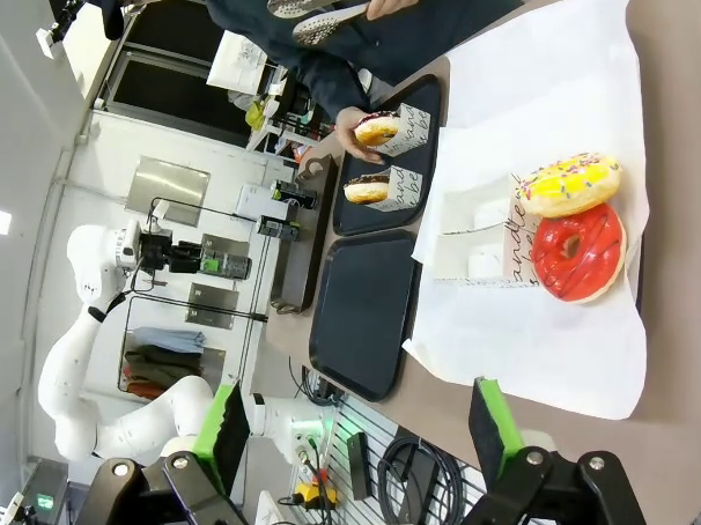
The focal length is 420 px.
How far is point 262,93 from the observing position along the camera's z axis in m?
2.616

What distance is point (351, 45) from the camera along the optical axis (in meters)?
0.731

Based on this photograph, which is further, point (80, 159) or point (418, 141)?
point (80, 159)

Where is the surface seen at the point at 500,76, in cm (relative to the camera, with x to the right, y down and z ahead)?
(18.6, -23.0, 46.1)

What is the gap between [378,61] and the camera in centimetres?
76.8

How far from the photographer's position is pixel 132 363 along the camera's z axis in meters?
3.512

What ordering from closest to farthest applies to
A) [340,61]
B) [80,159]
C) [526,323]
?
[526,323] < [340,61] < [80,159]

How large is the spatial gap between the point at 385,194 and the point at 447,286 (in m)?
0.203

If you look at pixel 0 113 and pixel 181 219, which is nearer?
pixel 0 113

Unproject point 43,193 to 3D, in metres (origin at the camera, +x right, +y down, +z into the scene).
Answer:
(-2.870, -0.657, 3.141)

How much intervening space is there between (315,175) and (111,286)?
59.6cm

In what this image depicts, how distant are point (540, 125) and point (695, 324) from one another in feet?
0.854

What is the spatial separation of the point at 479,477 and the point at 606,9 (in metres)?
0.651

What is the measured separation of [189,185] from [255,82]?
1782 millimetres

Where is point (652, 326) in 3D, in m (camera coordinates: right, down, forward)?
(0.240, 0.050, 0.268)

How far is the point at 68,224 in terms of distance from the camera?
3460mm

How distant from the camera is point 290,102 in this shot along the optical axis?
8.708 feet

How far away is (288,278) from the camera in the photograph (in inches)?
44.07

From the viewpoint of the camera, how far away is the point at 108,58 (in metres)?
3.440

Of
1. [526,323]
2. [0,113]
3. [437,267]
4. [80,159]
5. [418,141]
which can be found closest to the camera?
[526,323]

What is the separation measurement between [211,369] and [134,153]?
228.2 cm

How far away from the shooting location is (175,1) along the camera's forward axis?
3818mm

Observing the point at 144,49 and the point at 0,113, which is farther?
the point at 144,49
